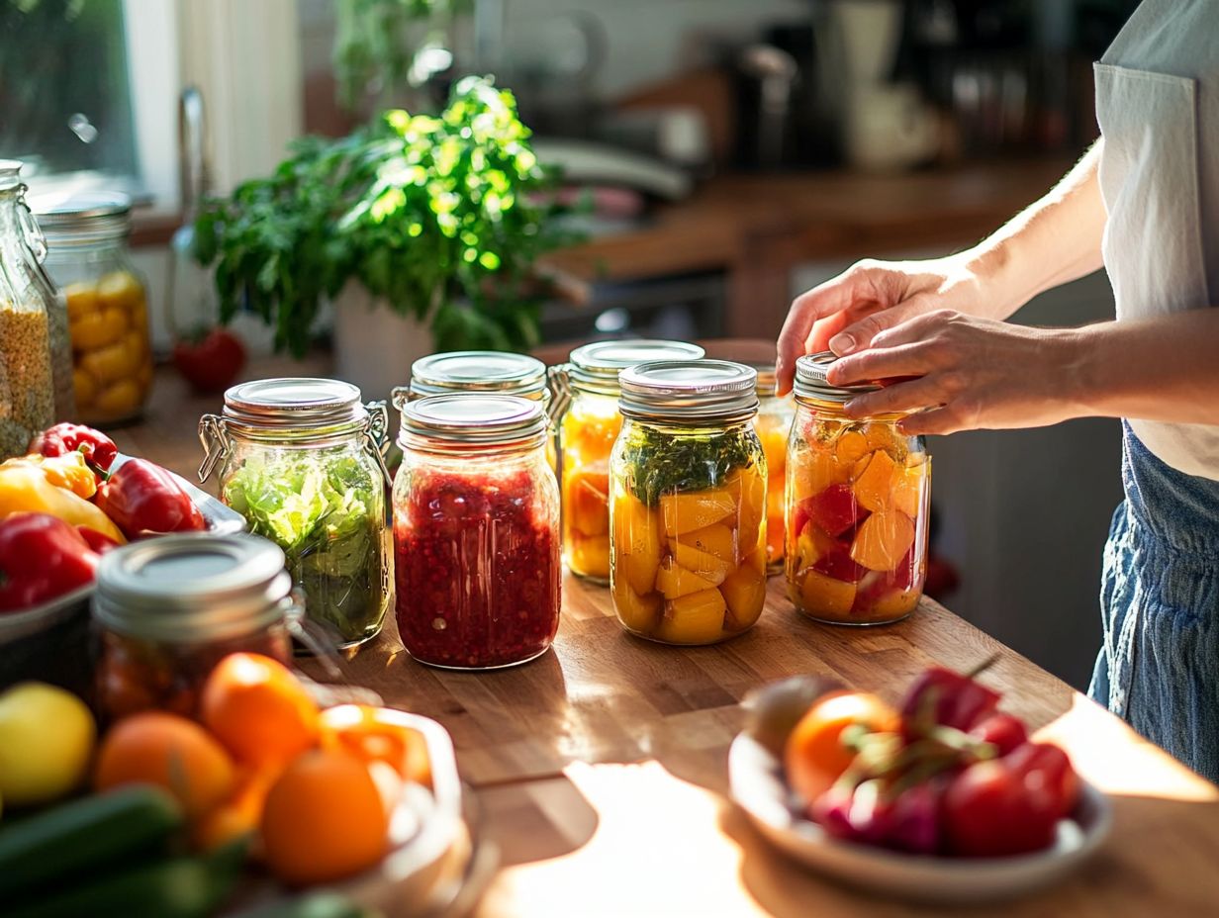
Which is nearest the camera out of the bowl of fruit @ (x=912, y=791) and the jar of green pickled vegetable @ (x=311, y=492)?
The bowl of fruit

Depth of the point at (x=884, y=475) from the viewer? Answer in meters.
Approximately 1.37m

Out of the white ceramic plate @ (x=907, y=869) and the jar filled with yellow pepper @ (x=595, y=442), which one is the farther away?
The jar filled with yellow pepper

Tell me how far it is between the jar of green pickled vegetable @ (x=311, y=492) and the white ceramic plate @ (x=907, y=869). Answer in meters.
Approximately 0.46m

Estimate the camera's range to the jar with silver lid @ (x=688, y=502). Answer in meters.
Approximately 1.34m

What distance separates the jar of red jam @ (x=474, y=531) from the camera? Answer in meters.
Approximately 1.31m

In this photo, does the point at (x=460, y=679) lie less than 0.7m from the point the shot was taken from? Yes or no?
No

